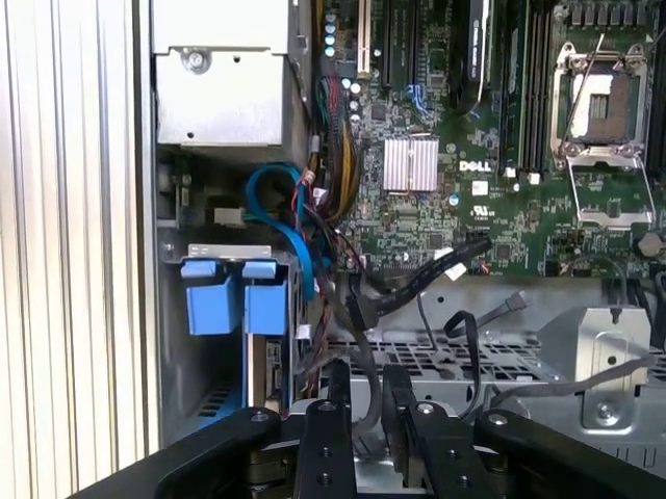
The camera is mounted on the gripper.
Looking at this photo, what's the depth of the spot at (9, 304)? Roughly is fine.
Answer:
0.38 m
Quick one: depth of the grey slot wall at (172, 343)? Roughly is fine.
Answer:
0.24 m
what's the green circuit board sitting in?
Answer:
an open metal computer case
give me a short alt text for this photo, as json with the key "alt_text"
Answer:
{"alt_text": "black gripper over an open computer case with a green circuit board and loose cables"}
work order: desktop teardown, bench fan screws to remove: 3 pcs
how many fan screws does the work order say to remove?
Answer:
3 pcs
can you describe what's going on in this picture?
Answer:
a robot gripper with black fingers is reaching over an open dell computer case. inside there's a green circuit board, a silver metal box, blue plastic pieces and a bunch of loose cables. a pale ridged surface runs down the left side.
